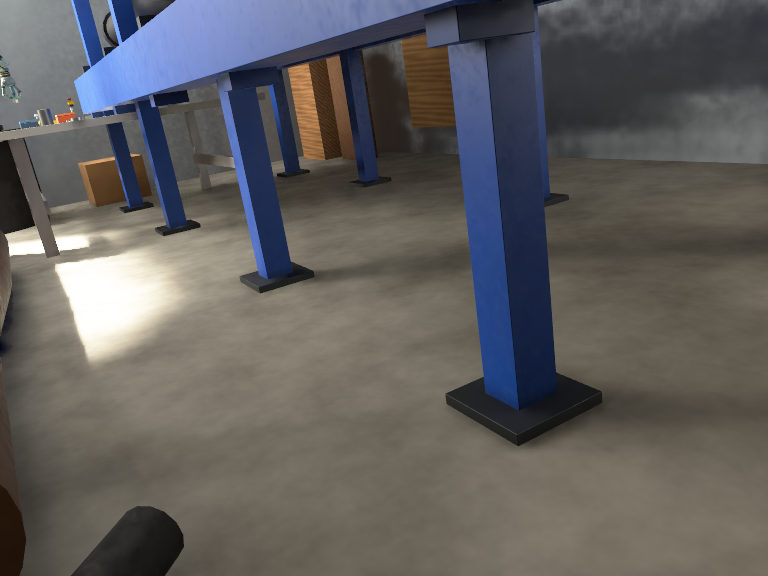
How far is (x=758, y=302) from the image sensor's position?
1.862m

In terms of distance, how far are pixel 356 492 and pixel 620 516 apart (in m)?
0.501

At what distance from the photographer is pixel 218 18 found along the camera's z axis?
197.5cm

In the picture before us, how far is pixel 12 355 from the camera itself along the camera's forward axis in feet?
7.900

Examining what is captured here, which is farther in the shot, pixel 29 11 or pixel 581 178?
pixel 29 11

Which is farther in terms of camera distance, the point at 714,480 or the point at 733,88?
the point at 733,88

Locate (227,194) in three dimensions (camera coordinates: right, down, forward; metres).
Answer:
(-1.434, -0.857, 5.804)

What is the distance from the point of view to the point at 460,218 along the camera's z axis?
3476 millimetres

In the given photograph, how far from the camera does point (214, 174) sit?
25.193 feet

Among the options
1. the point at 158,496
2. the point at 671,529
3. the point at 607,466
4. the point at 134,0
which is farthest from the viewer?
the point at 134,0

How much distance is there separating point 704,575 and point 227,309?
1.976m

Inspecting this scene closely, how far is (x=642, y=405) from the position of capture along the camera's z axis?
143.1 centimetres

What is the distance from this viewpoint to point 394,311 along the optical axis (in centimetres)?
224.5

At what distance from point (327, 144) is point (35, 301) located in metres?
4.656

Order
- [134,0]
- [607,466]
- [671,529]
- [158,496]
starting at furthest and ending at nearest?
[134,0]
[158,496]
[607,466]
[671,529]

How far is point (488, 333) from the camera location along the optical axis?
4.752ft

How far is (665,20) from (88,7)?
443.7cm

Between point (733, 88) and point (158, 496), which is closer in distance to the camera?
point (158, 496)

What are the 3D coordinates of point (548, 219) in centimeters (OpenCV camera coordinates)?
(82.2, -34.2, 316.6)

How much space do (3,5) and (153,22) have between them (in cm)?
495.1

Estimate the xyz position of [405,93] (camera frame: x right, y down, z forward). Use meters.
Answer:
(0.222, -2.007, 6.540)

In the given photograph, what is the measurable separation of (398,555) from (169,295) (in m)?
2.085

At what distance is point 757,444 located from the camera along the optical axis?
4.062ft
